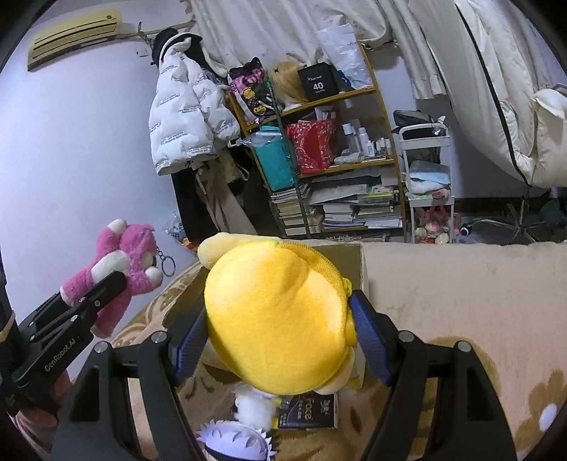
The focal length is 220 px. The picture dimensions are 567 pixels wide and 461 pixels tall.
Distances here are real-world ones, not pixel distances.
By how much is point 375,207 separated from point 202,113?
37.14 inches

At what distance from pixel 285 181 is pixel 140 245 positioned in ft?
3.127

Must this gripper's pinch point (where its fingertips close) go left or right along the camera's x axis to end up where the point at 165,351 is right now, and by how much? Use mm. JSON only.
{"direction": "left", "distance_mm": 46}

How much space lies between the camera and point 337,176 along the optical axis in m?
1.031

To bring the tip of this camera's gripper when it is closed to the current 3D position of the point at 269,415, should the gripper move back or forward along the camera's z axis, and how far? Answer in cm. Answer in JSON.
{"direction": "forward", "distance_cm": 4.9}

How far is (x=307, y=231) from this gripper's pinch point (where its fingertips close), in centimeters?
93.0

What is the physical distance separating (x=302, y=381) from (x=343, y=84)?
1.048 meters

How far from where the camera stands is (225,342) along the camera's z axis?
0.092 metres

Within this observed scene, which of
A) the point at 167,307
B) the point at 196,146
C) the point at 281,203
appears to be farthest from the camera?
the point at 281,203

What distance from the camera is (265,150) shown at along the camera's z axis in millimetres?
985

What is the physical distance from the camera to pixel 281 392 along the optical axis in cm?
8.8

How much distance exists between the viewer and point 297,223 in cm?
119.2

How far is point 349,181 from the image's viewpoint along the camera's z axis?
1.038 meters

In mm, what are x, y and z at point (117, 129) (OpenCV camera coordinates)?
(-1016, -648, 934)

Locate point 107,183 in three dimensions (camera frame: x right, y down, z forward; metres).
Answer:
(-1.005, -0.300, 0.933)

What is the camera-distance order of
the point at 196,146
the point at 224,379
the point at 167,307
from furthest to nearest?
1. the point at 196,146
2. the point at 167,307
3. the point at 224,379

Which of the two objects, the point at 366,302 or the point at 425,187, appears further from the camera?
the point at 425,187

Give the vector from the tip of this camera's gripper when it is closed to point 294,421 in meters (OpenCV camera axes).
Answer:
(0.012, 0.165, 0.043)

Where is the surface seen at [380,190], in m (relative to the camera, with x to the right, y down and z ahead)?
(0.469, -0.217, 0.962)

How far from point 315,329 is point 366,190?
3.330 ft

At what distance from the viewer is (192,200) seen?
1.113 meters

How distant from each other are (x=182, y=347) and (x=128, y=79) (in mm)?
1704

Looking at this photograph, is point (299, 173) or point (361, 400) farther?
point (299, 173)

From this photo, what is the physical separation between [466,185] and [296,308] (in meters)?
1.349

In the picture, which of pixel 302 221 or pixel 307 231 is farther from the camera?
pixel 302 221

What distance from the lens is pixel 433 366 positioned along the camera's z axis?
0.183ft

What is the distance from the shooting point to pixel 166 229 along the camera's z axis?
3.957 feet
